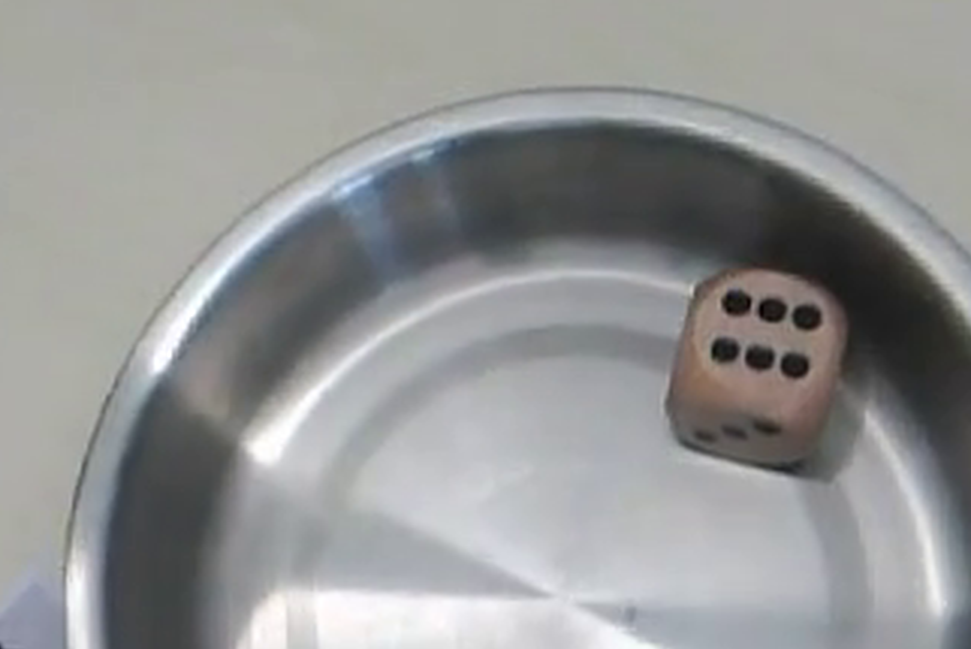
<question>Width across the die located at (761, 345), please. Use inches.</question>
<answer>About 1.1 inches.</answer>
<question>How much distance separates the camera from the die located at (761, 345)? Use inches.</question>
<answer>About 10.7 inches.</answer>
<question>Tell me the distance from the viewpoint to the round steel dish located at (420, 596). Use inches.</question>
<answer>About 12.0 inches.</answer>
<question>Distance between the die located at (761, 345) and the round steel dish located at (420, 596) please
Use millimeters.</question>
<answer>About 84 millimeters.</answer>
